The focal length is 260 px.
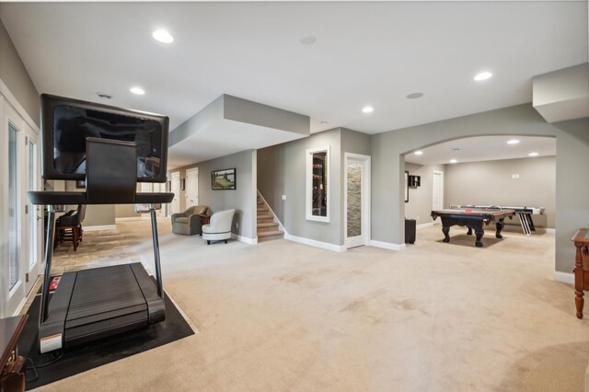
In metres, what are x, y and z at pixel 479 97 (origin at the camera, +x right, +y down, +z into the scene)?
(2.56, -1.37, 3.58)

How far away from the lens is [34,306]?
2705 mm

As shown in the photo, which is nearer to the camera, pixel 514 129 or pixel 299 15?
pixel 299 15

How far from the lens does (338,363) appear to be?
1.87 meters

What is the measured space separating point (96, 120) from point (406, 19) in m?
2.59

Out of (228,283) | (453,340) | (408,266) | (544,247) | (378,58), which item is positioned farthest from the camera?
(544,247)

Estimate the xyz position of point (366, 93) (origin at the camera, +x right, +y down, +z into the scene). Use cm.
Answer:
(99, -141, 353)

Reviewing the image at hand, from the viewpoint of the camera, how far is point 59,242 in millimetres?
5746

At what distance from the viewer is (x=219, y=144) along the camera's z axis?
5438 millimetres

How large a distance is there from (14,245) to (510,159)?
12.3m

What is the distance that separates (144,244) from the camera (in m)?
6.02

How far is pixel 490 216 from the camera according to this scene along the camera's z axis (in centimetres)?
571

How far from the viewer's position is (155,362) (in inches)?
74.1

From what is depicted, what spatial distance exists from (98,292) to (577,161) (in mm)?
5839

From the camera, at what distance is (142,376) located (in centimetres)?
173

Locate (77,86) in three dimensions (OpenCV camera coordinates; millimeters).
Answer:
(-2816, -1417, 3346)

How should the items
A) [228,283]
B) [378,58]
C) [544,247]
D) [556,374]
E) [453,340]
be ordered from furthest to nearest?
[544,247] → [228,283] → [378,58] → [453,340] → [556,374]

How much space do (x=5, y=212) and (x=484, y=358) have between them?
13.5 feet

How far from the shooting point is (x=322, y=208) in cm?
574

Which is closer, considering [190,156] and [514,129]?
[514,129]

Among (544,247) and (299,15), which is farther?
(544,247)

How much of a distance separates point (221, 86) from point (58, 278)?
311 centimetres

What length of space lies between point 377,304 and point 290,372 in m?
1.41
